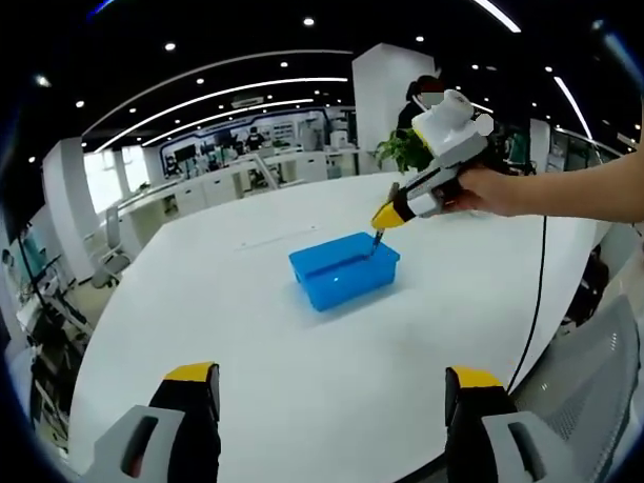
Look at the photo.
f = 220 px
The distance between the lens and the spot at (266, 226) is 26.8 inches.
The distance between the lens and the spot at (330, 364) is 10.0 inches.
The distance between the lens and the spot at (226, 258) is 20.9 inches.
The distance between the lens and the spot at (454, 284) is 13.8 inches.
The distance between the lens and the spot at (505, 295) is 11.7 inches.
